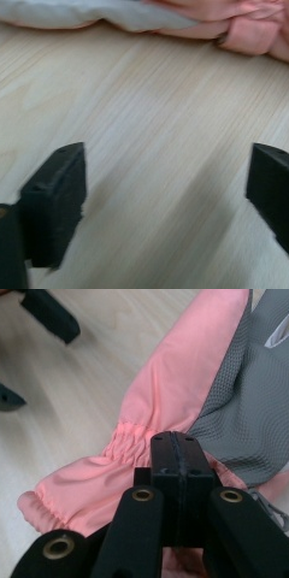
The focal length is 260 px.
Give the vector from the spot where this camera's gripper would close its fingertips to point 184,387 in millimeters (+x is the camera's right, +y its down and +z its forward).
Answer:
(12, -31, 25)

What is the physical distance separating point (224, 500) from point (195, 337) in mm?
103

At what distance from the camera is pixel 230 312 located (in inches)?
5.33

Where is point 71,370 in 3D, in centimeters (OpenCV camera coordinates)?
(-5.5, -4.8, 19.9)

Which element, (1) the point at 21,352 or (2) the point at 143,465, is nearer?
(2) the point at 143,465

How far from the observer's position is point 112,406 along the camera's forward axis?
17.8 cm

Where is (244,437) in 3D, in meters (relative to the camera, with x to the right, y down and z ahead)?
(0.046, 0.002, 0.120)

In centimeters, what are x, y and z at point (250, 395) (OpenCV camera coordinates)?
(5.6, -2.0, 13.7)

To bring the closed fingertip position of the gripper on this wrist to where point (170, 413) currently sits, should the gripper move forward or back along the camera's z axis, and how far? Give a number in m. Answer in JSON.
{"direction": "forward", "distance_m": 0.025}

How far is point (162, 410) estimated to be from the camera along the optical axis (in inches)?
5.39

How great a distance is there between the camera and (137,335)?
0.209 metres

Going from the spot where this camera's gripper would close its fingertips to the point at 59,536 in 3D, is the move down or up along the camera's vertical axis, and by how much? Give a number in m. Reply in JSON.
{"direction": "down", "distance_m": 0.016}

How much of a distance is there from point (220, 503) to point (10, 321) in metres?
0.254

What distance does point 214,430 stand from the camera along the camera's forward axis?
0.437ft

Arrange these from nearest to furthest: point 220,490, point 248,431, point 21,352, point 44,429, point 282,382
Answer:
point 220,490, point 248,431, point 282,382, point 44,429, point 21,352

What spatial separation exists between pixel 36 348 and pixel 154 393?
0.431 ft

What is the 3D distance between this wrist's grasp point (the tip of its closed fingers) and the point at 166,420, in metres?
0.028

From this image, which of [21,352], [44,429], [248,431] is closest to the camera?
[248,431]

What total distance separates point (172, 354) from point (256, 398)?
0.160 feet

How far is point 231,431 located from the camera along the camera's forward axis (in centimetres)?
12.8

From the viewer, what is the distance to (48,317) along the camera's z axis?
0.182 metres

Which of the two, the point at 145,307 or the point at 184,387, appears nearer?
the point at 184,387

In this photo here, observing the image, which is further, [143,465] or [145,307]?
[145,307]

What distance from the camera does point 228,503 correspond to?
6.6cm

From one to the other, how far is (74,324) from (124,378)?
52 millimetres

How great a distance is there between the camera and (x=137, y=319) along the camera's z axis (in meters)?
0.218

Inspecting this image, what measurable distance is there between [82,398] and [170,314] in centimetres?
10.3
